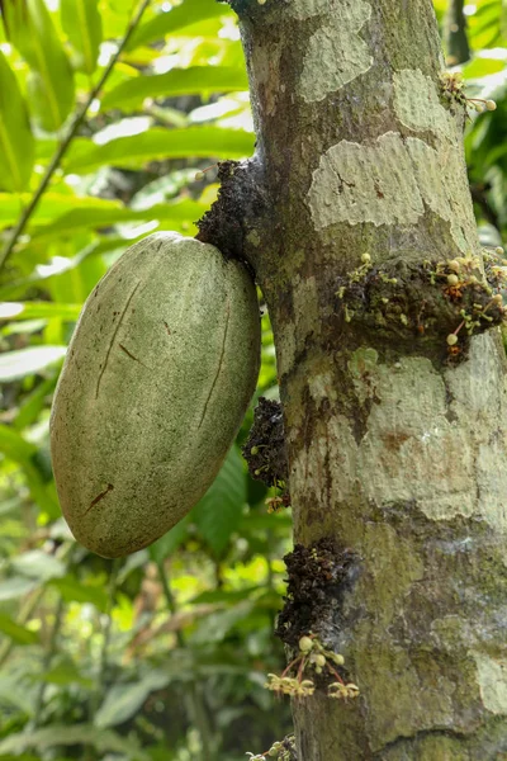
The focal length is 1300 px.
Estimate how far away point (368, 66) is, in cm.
59.6
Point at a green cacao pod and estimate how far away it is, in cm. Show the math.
Pixel: (152, 390)
Edge pixels: (99, 552), (200, 245)
Size in the image = √((200 − 99)² + (552 − 245)²) = 323 px
True size ≈ 16.5 cm
Depth = focal length × true size ÷ size in the image = 1300 × 16.5 ÷ 323 = 66.4 cm
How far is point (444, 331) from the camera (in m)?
0.560
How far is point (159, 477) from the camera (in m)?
0.656
